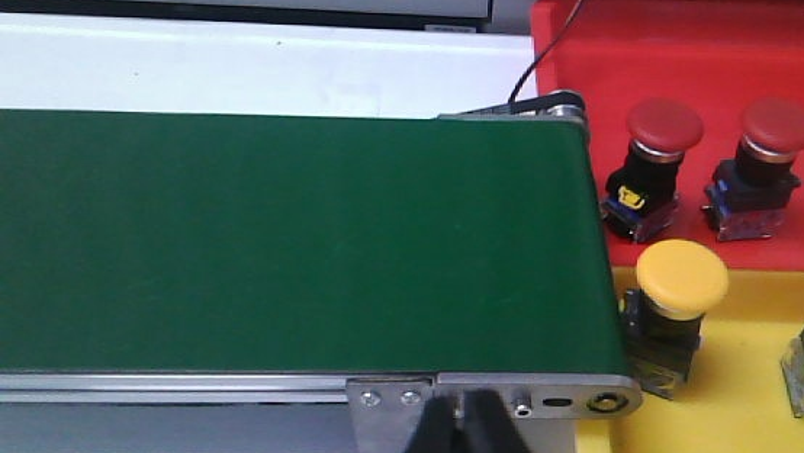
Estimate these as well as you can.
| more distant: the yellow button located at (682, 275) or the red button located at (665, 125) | the red button |
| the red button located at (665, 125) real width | 1.4 inches |
